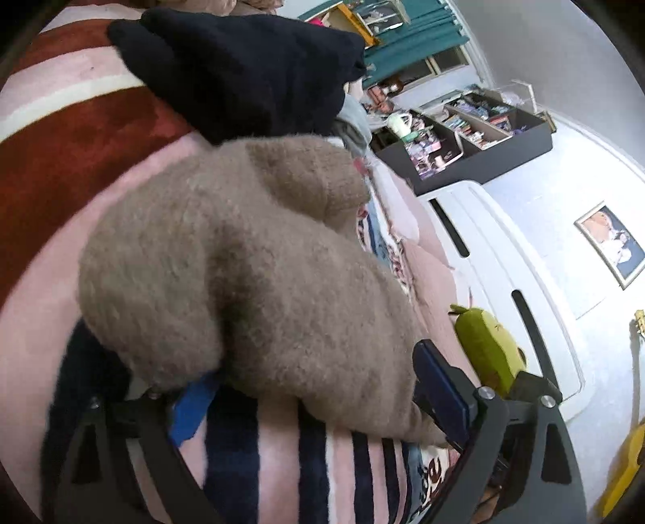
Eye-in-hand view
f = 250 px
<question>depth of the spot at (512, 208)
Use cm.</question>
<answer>About 118.1 cm from the camera.</answer>
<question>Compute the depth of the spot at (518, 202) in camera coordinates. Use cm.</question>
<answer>Estimated at 116.3 cm.</answer>
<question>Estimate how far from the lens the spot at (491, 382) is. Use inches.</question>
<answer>Its depth is about 20.2 in.</answer>
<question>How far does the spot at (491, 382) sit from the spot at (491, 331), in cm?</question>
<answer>approx 14.6 cm</answer>
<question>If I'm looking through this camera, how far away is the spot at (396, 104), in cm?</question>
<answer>It's about 230.8 cm away.</answer>
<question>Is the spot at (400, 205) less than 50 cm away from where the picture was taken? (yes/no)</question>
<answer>No</answer>
